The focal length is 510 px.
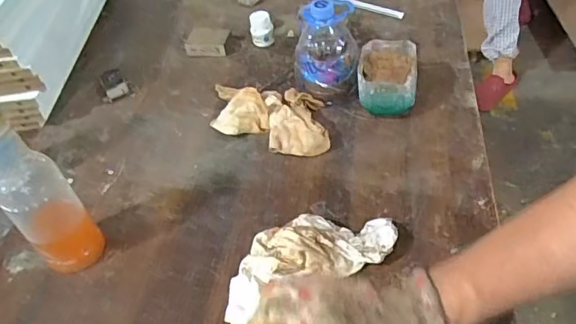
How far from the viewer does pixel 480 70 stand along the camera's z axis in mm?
1904

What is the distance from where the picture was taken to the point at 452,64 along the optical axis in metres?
0.743

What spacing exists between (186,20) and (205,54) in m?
0.128

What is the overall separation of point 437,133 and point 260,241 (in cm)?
26.8

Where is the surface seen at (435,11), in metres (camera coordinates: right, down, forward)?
(0.255, -0.261, 0.855)

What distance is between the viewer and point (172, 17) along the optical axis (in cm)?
94.7

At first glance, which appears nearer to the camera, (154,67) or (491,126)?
(154,67)

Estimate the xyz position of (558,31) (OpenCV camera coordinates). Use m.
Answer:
(1.083, -0.526, 1.943)

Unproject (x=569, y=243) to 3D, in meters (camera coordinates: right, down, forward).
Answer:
(0.193, 0.056, 0.332)

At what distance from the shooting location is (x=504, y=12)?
157.1cm

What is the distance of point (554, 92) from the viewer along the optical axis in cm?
171.2

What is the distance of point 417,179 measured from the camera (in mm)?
597

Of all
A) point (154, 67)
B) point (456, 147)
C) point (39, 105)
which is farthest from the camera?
point (154, 67)

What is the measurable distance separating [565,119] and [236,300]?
1541 mm

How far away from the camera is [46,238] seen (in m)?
0.546

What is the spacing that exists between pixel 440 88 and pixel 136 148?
435mm

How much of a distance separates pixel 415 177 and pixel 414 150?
0.156ft

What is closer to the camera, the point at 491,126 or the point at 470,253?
the point at 470,253

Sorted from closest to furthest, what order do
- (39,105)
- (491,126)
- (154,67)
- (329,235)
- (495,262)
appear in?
1. (495,262)
2. (329,235)
3. (39,105)
4. (154,67)
5. (491,126)

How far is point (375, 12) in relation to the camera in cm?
87.3

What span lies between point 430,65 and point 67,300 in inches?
22.33

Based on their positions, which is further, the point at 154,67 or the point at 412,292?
the point at 154,67

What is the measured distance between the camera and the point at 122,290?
0.553m
